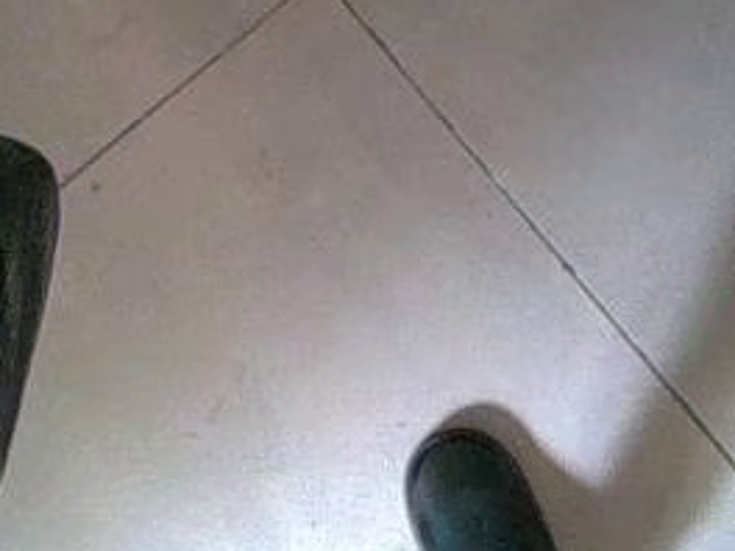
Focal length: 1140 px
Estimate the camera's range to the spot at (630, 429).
about 0.658 m

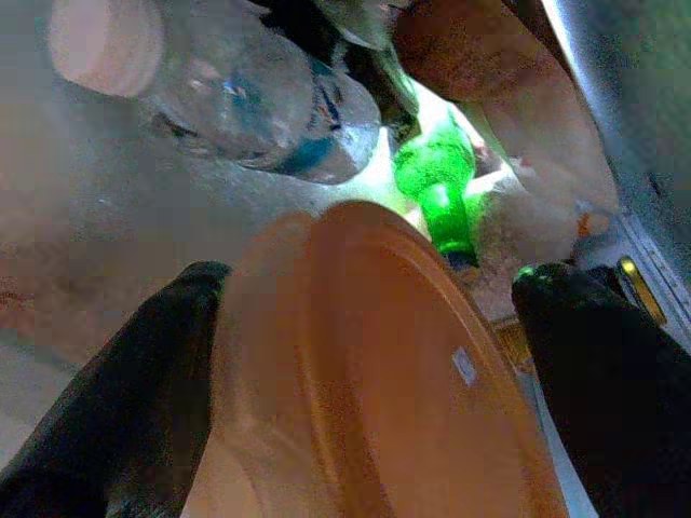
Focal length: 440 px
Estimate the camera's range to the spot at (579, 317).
about 0.076 m

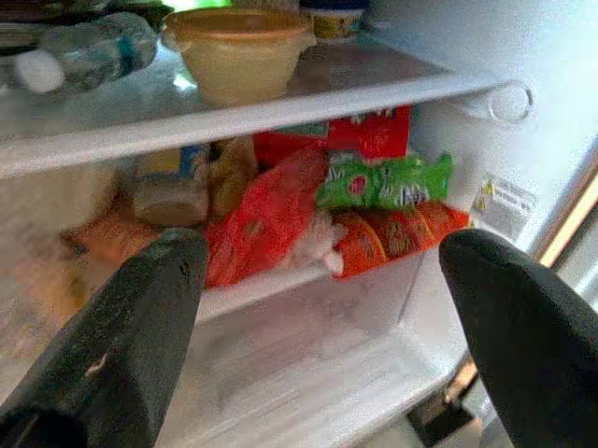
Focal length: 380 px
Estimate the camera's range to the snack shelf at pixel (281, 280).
about 0.432 m

